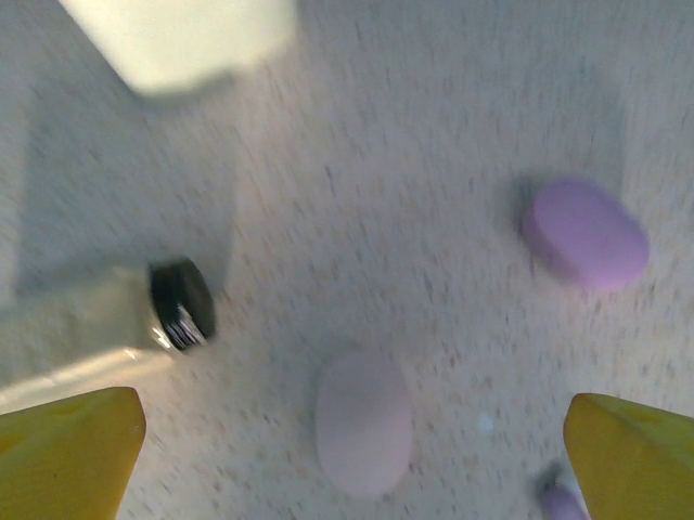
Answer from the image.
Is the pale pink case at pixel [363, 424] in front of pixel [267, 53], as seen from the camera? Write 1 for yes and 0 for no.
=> 1
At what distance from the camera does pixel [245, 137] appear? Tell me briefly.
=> About 24.8 cm from the camera.
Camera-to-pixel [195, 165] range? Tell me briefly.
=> Somewhere near 24.3 cm.
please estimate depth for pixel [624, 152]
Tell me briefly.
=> Roughly 23.8 cm from the viewpoint.
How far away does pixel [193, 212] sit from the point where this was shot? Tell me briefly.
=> 23.4 cm, roughly.
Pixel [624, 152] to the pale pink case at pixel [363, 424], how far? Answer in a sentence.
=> It's about 20.8 cm.
